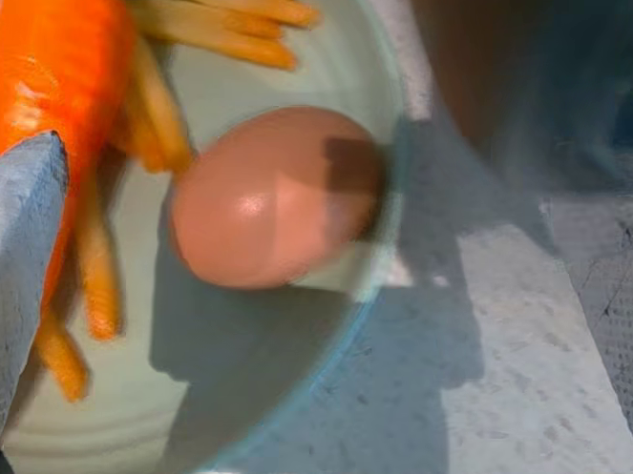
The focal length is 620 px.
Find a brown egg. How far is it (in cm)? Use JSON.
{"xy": [275, 199], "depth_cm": 15.9}
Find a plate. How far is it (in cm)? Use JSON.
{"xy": [221, 354], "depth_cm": 18.1}
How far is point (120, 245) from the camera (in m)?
0.200
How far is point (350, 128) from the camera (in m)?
0.172
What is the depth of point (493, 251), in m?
0.180
